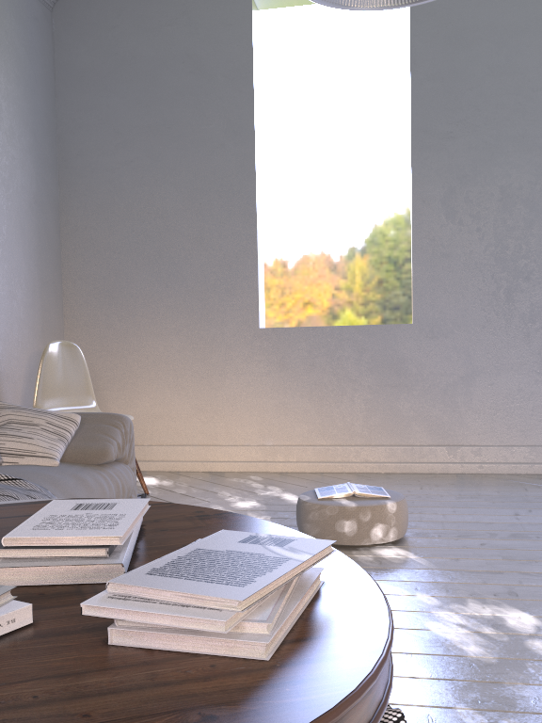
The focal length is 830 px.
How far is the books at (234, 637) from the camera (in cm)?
79.0
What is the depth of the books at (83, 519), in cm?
102.7
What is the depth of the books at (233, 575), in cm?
79.7
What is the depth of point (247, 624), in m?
0.791
